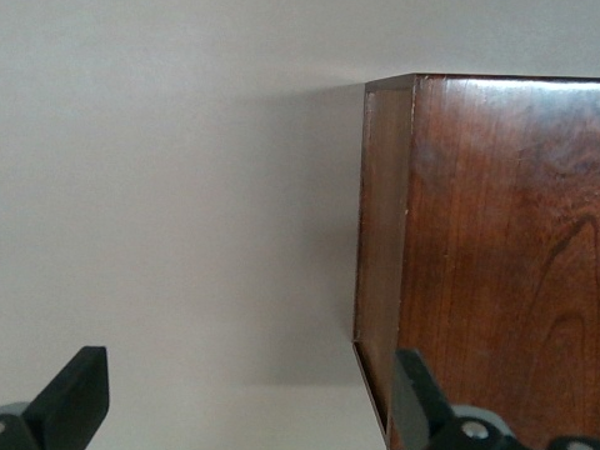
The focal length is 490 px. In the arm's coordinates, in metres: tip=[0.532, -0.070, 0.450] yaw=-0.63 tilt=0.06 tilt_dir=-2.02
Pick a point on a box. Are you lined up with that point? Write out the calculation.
Box: pixel (526, 249)
Spot straight below the gripper: (268, 189)
Offset right in the image ≈ 0.225 m
Offset up in the image ≈ -0.028 m
Image right, in the arm's axes = (cos(yaw), sin(yaw)) = (cos(-0.63), sin(-0.63)) = (0.808, -0.589)
Image up, in the arm's axes = (-sin(yaw), cos(yaw)) = (0.589, 0.808)
Move = offset right * image right + offset up * image up = 0.225 * (0.808, -0.589) + (-0.028) * (0.589, 0.808) = (0.165, -0.155) m
New position = tip + move = (0.532, -0.070) + (0.165, -0.155) = (0.697, -0.225) m
Distance to move = sqrt(0.165^2 + (-0.155)^2) = 0.226 m
Lined up (within 0.02 m)? 0.226 >= 0.02, so no
